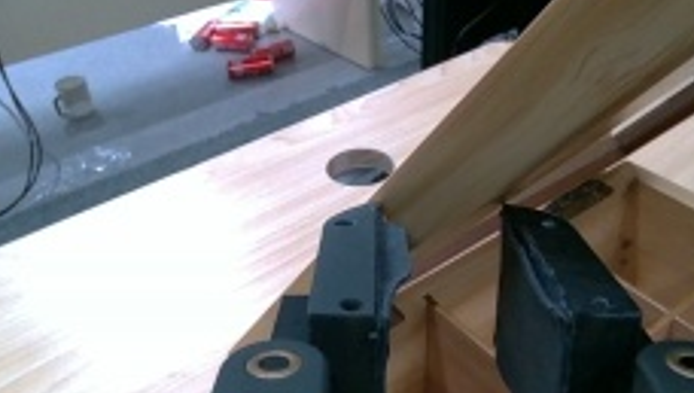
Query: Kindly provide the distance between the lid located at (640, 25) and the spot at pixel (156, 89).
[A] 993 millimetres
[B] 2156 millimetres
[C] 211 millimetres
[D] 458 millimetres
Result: B
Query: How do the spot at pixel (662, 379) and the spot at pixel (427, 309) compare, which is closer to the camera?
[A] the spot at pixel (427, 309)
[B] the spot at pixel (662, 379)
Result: B
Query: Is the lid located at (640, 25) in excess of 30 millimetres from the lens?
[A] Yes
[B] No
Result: A
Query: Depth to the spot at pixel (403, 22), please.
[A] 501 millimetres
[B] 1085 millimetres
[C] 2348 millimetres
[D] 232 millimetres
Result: C
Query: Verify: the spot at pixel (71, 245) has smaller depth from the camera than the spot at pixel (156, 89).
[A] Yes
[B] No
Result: A
